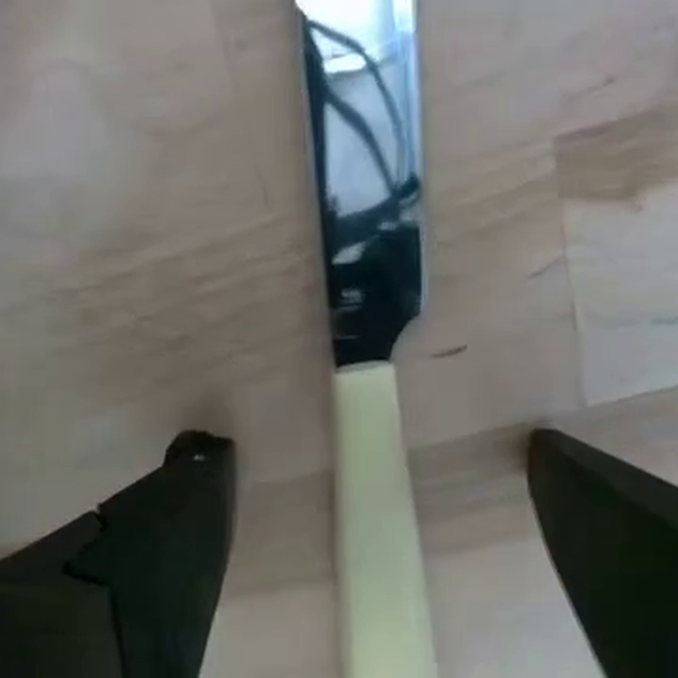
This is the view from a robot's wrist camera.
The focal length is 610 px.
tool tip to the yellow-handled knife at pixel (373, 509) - 1.1 centimeters.
